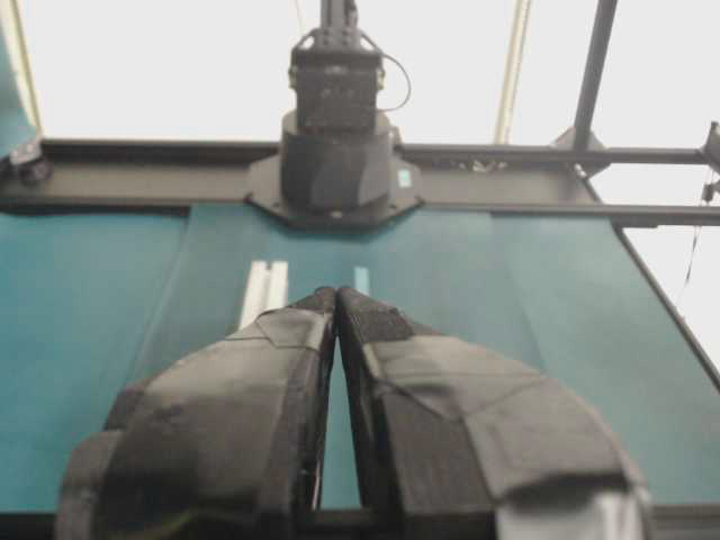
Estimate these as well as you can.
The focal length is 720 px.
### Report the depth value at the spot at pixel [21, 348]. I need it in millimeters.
529 millimeters

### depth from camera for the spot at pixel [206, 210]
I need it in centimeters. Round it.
70 centimeters

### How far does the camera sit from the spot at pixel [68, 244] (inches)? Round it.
26 inches

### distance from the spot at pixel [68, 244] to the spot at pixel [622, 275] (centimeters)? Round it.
51 centimeters

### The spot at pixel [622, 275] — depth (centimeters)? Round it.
64 centimeters

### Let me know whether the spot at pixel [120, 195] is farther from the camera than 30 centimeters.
Yes

